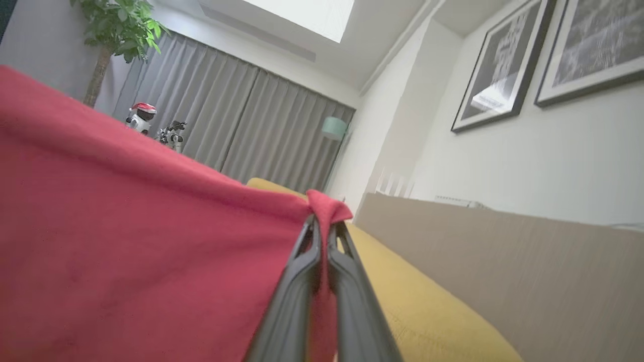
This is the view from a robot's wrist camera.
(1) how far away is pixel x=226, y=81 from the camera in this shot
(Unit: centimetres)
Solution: about 334.6 cm
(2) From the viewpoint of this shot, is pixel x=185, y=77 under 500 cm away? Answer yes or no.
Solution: yes
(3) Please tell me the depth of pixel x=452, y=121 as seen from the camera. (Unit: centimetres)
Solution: about 145.5 cm
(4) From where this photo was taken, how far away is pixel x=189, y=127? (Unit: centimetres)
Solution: about 331.9 cm
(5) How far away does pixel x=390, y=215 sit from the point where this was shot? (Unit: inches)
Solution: about 45.5 in
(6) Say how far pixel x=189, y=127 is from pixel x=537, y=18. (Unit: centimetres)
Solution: about 356.7 cm
